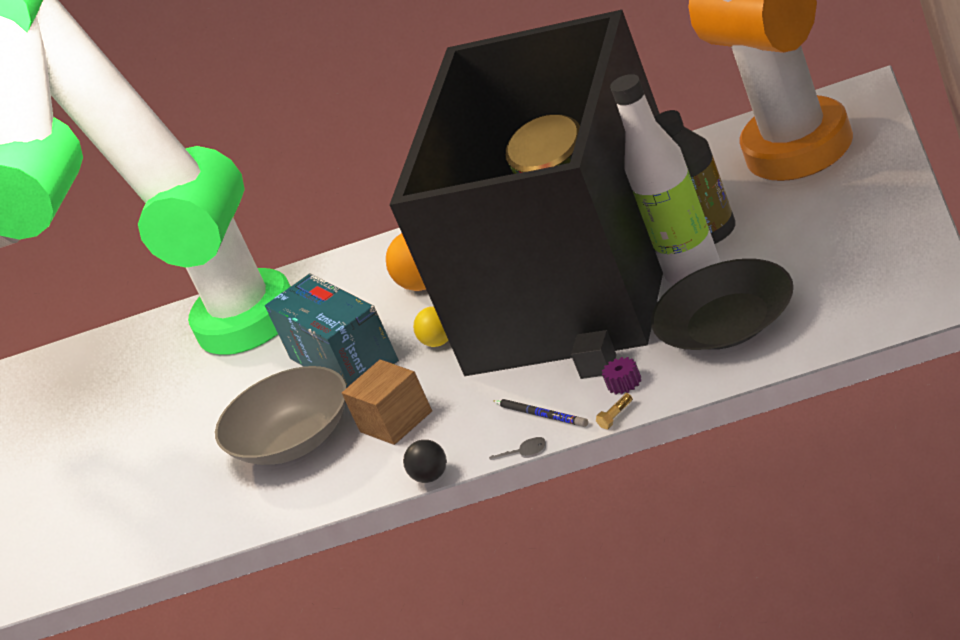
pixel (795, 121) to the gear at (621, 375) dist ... 0.38 metres
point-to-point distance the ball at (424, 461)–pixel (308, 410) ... 0.24 metres
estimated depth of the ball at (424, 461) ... 2.48 metres
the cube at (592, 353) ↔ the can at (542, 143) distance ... 0.27 metres
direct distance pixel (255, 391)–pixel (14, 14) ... 0.46 metres
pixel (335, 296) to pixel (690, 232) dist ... 0.39 metres
